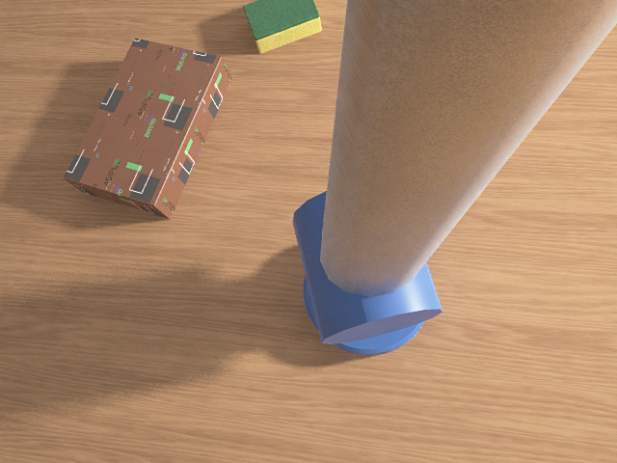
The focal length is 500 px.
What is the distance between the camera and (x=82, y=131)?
70.2cm

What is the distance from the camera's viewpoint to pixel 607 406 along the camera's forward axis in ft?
1.670

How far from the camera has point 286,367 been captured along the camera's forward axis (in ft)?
1.850

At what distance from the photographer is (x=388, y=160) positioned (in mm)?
197

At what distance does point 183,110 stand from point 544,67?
0.551 metres

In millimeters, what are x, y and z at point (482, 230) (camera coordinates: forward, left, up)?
(582, -201, 2)

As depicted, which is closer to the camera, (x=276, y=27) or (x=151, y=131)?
(x=151, y=131)

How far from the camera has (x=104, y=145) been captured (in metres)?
0.631

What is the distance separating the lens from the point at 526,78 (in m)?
0.142

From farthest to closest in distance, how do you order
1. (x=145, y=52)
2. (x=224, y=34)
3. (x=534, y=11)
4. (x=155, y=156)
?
1. (x=224, y=34)
2. (x=145, y=52)
3. (x=155, y=156)
4. (x=534, y=11)

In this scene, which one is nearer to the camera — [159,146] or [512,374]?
[512,374]

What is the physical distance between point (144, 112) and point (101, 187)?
0.110 metres

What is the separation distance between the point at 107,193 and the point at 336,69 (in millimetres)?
337

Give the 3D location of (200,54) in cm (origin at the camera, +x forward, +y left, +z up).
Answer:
(65.5, 14.1, 23.0)

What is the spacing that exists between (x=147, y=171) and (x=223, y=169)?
9.4 centimetres

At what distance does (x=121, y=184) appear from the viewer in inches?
24.02

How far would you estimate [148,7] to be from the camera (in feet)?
2.480
